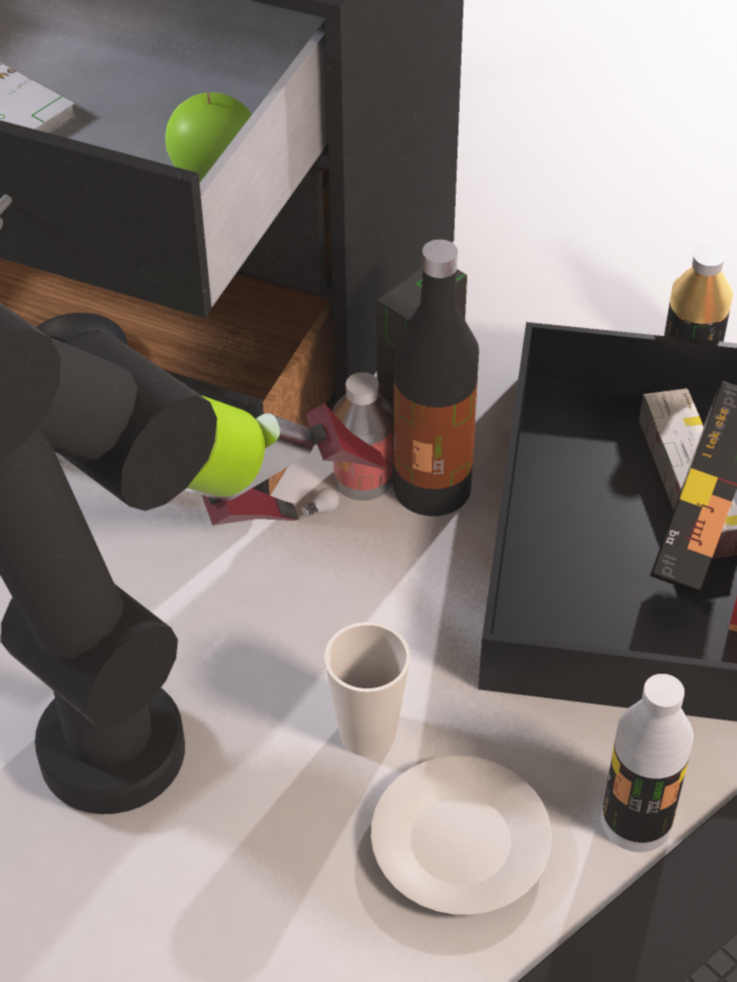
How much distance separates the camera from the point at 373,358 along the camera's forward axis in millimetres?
1781

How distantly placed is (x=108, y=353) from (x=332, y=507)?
1.475ft

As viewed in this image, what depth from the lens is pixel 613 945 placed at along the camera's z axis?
1362 mm

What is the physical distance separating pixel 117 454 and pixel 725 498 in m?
0.607

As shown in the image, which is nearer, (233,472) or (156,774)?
(233,472)

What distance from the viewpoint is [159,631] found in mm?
1346

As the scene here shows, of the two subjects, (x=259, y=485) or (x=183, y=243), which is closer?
(x=183, y=243)

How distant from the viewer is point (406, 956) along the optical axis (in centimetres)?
136.9

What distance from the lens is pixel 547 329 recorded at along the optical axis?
1.738m

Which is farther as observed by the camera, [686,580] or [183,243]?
[686,580]

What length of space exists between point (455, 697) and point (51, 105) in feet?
2.088

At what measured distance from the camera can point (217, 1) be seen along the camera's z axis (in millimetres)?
1543

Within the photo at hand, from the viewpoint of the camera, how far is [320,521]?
1669mm

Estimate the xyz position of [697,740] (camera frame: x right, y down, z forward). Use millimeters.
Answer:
(284, 216, 1501)

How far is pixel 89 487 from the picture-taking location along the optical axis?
169.9 cm

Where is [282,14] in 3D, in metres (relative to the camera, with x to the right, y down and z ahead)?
(-0.075, -0.418, 1.525)

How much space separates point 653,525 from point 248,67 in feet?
1.875
